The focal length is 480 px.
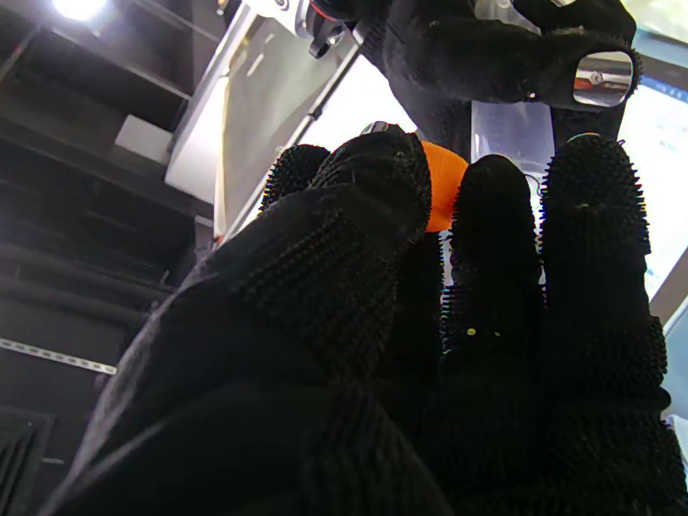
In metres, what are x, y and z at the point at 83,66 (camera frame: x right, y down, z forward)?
(-2.295, -1.696, 4.317)

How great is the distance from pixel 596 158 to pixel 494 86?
0.06 metres

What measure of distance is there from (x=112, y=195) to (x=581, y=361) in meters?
4.19

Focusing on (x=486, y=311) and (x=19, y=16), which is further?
(x=19, y=16)

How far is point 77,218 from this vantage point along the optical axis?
3.82 meters

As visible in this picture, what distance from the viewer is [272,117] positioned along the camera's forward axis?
1.77 m

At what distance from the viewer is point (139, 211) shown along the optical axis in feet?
12.93

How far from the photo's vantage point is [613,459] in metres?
0.09

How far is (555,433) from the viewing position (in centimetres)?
9.7

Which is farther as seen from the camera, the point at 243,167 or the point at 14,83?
the point at 14,83

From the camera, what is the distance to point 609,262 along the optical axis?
10.2cm

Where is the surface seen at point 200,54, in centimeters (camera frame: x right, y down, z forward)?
(-138.1, -197.4, 466.8)

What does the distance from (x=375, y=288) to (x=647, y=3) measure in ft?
2.32

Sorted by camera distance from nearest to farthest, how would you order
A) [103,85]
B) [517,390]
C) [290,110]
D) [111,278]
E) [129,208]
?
[517,390]
[290,110]
[111,278]
[129,208]
[103,85]

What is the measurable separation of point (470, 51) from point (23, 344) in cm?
306.8

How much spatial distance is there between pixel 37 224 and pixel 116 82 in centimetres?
163.2

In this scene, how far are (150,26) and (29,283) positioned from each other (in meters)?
2.76

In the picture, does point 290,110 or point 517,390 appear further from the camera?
point 290,110

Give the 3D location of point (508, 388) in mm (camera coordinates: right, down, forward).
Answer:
(38, 30, 107)

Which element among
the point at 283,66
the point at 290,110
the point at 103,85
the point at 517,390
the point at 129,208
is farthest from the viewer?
the point at 103,85

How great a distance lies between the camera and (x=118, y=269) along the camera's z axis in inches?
141.85

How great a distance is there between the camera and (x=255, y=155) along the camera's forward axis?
5.672 feet

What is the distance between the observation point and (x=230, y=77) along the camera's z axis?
2521 millimetres
